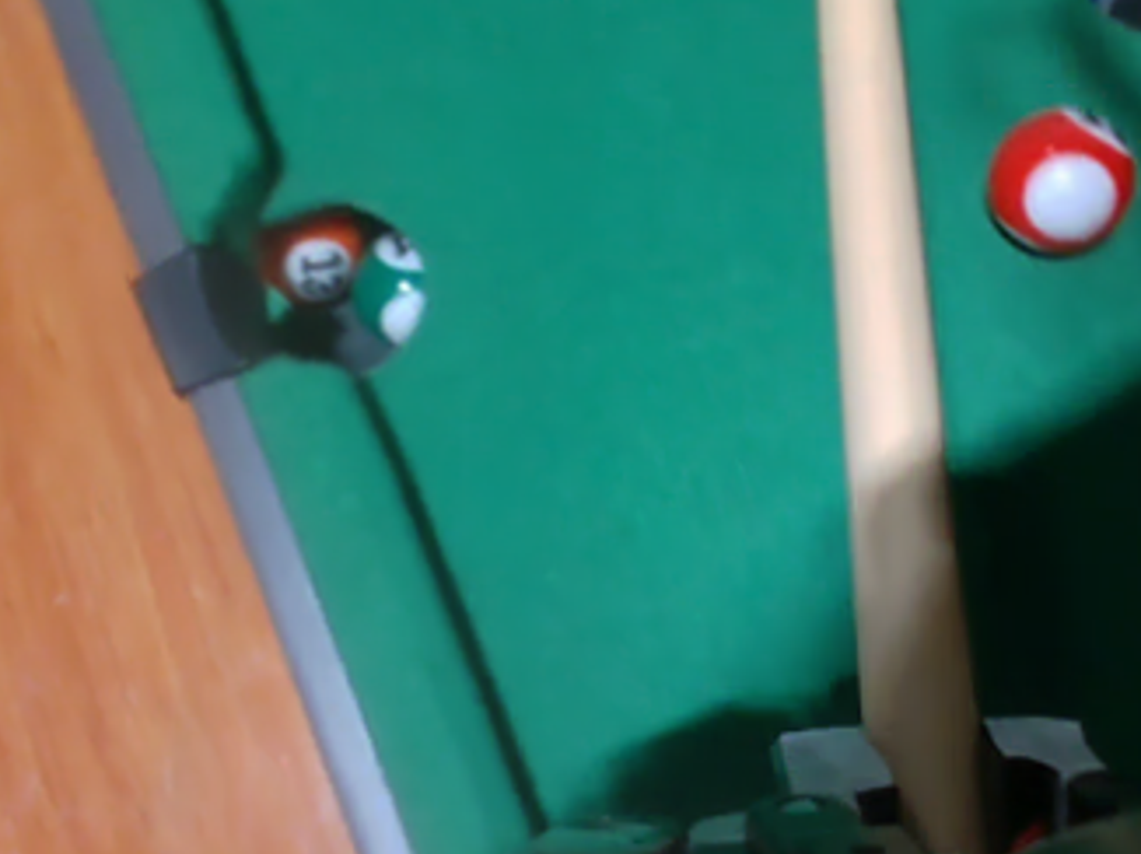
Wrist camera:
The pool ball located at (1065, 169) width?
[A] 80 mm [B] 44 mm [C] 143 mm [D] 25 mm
[D] 25 mm
